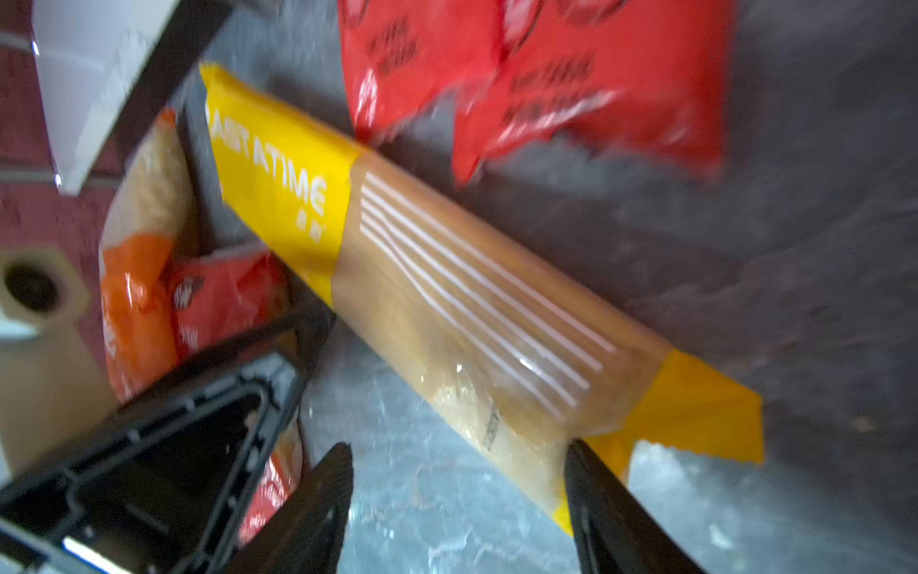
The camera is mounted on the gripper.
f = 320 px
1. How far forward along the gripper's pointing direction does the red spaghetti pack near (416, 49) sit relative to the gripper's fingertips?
7.7 cm
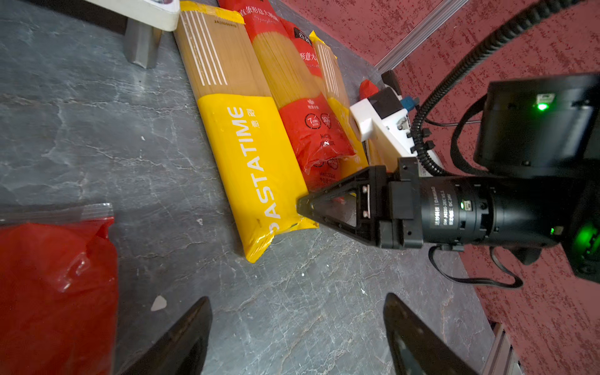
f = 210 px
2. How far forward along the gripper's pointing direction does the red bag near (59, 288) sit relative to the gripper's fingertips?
0.8 cm
